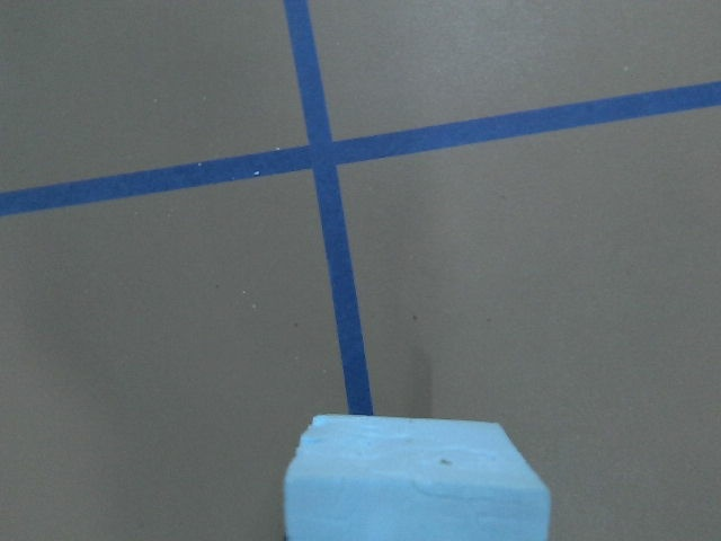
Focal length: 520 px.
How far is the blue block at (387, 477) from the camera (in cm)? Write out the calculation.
Real size ≈ 5.4 cm
Opposite edges: (285, 477), (539, 477)
Size in the image = 539 - 285 = 254 px
Depth = focal length × real size / size in the image = 520 × 5.4 / 254 = 11.1 cm
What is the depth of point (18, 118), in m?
0.224
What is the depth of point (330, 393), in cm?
21.6
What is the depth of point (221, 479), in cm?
21.6
